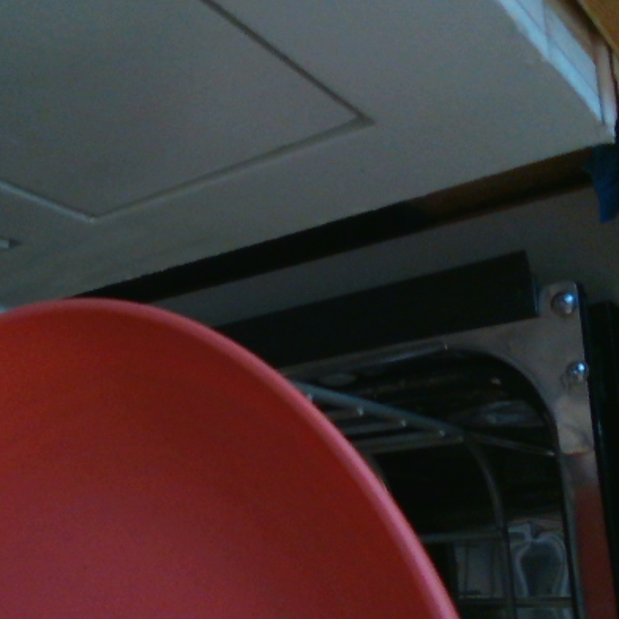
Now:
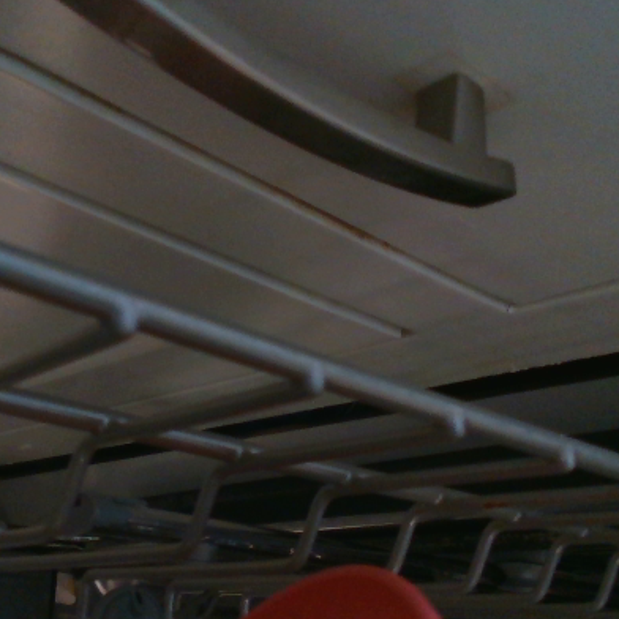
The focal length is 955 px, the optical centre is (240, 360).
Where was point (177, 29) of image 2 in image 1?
out of view
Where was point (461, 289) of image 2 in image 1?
[38, 201]
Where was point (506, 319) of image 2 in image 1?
[92, 229]
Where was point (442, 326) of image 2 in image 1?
[41, 236]
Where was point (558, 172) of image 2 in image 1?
[55, 95]
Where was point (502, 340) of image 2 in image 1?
[100, 248]
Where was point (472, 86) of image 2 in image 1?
out of view
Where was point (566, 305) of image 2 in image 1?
[133, 215]
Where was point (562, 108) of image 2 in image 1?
[26, 38]
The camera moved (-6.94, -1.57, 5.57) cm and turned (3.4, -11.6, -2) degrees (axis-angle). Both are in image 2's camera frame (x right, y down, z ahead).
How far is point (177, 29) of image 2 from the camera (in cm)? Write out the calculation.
Match in image 1: out of view, so can't triangulate
Estimated depth ≈ 14.6 cm
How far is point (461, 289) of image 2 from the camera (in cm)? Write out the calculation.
Match in image 1: (38, 201)
Lens distortion: small
Without the rotation = (38, 201) rotated by (-3.4, 11.6, 2) degrees = (240, 258)
Shift in x = 240 - 461 = -221 px
Pixels from centre = 240 - 240 = 0 px
Depth = (focal length * move right - pixels from centre * move ahead) / shift = (955 * (-6.94) - 0 * 5.57) / (-221) = (-6627.7 - 0) / (-221) = -6627.7 / (-221) = 30.0 cm
